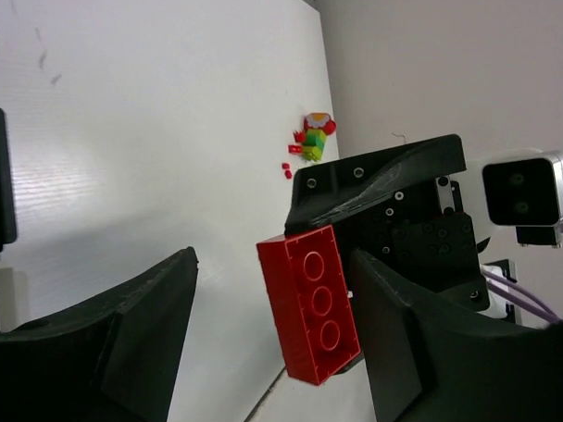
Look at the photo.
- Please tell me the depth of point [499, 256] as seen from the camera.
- approximately 886 millimeters
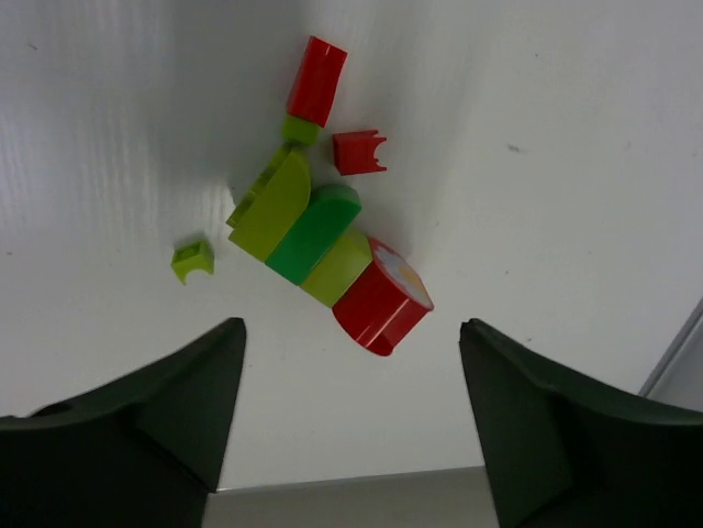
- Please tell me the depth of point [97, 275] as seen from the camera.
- approximately 213 millimeters
